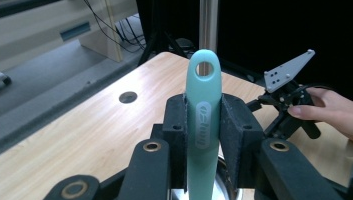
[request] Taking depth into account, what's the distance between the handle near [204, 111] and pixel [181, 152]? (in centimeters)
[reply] about 3.2 cm
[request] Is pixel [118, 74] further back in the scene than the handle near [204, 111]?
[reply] yes
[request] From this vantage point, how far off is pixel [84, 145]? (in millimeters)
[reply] about 478 mm
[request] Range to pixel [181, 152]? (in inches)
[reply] about 3.1 in
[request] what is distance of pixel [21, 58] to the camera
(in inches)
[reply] about 51.0 in
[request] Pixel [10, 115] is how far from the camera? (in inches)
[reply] about 56.4 in
